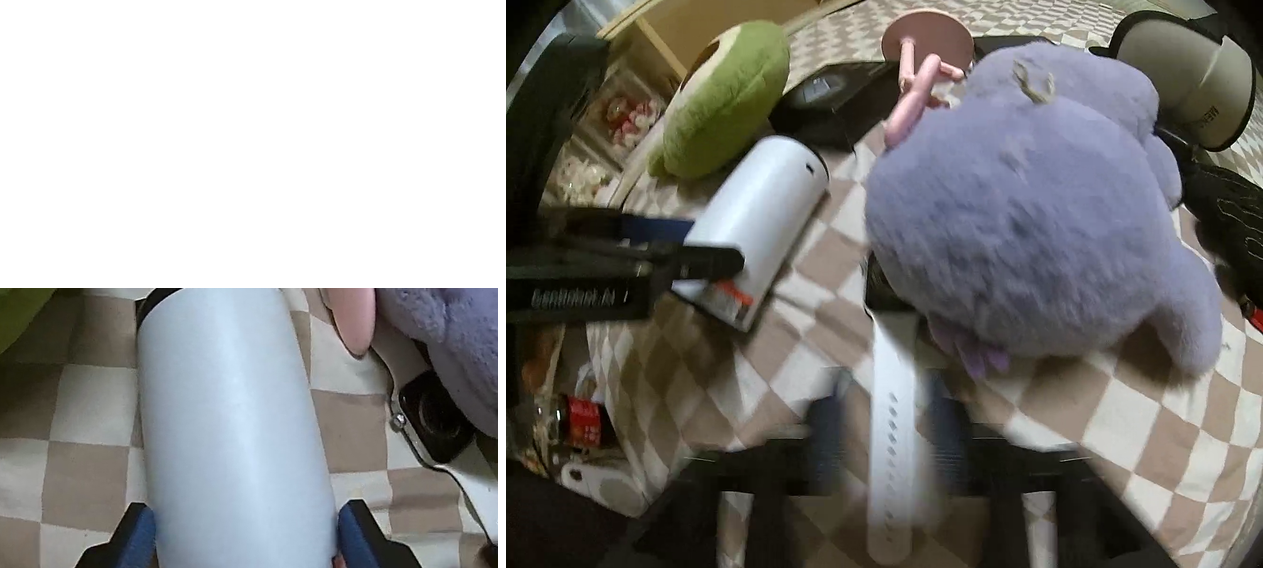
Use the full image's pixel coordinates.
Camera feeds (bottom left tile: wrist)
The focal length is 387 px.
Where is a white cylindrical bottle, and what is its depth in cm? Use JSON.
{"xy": [235, 459], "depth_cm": 11.4}
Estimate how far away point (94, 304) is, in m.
0.179
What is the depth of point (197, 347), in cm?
12.7
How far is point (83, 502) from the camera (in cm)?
15.3
